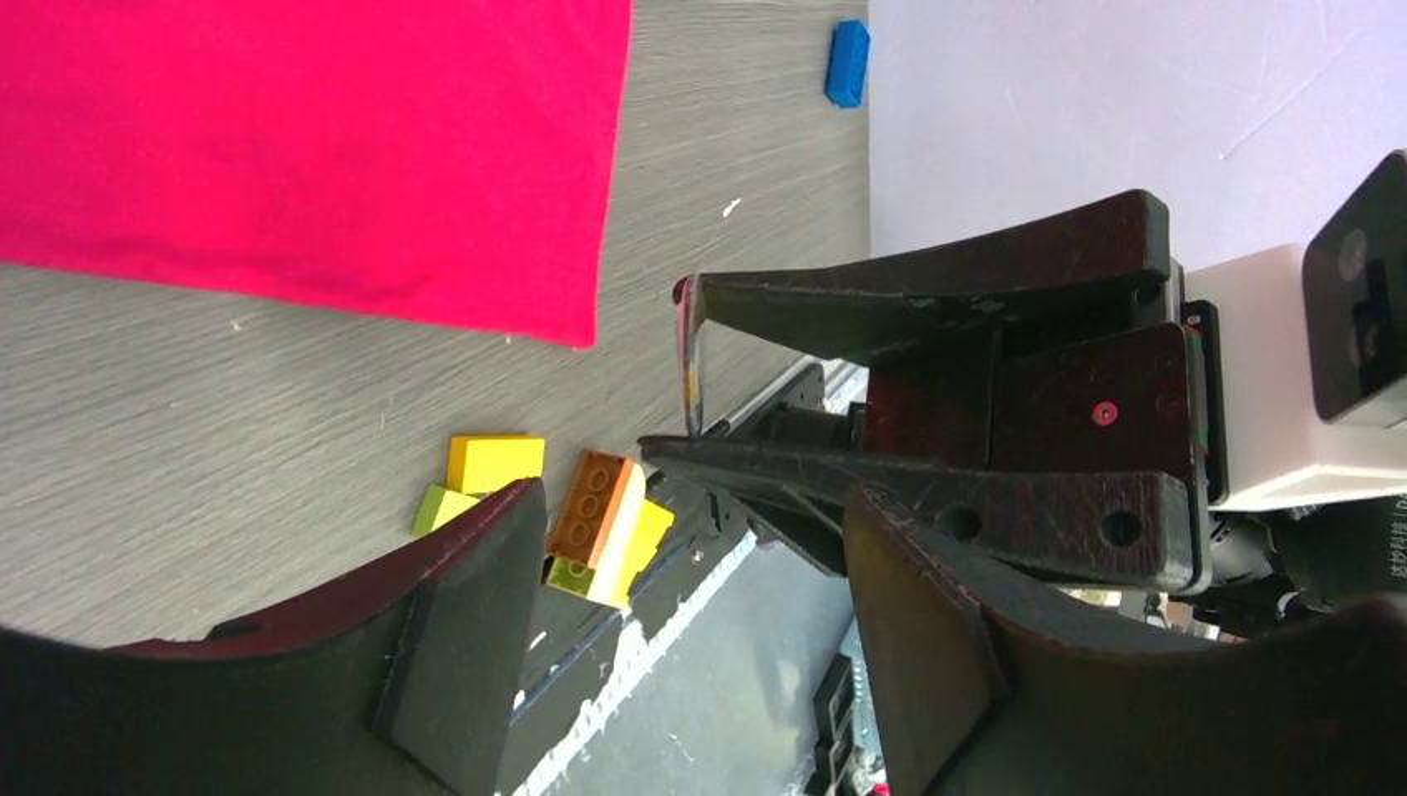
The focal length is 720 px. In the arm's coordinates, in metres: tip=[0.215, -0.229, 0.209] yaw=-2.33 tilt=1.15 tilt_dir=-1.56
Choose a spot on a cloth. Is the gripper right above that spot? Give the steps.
Cloth: at (329, 153)
Going straight down, the gripper lands at: (226, 398)
Gap right in the picture ≈ 0.043 m
Gap up in the picture ≈ 0.088 m
Picture right, in the arm's axes = (cos(yaw), sin(yaw)) = (cos(-2.33), sin(-2.33)) = (-0.688, -0.725)
Picture up, in the arm's axes = (-sin(yaw), cos(yaw)) = (0.725, -0.688)
Move = gap right × picture right + gap up × picture up = 0.043 × (-0.688, -0.725) + 0.088 × (0.725, -0.688) = (0.034, -0.092) m
Goal = tip + move = (0.215, -0.229) + (0.034, -0.092) = (0.249, -0.321) m
Length of the move = √(0.034² + (-0.092)²) = 0.098 m
Lined up (within 0.02 m)? 0.098 ≥ 0.02, so no
